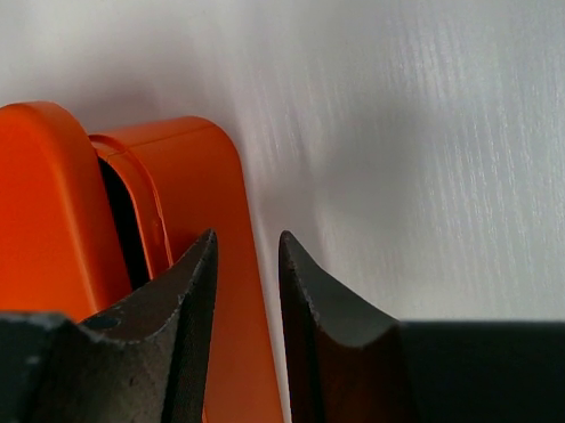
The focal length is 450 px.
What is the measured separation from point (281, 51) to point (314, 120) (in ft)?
0.086

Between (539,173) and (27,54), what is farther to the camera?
(27,54)

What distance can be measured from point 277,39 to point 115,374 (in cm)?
13.0

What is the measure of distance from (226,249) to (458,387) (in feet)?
0.419

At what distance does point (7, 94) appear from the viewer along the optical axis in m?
0.213

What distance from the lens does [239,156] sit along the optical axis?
169 millimetres

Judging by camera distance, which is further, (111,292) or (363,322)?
(111,292)

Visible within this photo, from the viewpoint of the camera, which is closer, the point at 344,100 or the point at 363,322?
the point at 363,322

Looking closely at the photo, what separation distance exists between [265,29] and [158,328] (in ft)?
0.382

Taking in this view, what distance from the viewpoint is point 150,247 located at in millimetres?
128

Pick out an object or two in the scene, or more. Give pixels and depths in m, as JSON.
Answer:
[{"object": "orange box", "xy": [208, 161], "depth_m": 0.152}]

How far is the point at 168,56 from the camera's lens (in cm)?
17.0

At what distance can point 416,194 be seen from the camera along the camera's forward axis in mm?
149

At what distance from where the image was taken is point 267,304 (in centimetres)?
18.1

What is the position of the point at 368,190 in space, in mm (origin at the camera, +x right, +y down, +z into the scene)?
(29, -7, 155)

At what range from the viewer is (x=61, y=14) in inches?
7.30

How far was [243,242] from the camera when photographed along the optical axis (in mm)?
167

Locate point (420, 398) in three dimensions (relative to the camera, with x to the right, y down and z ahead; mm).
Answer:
(10, 14, 35)
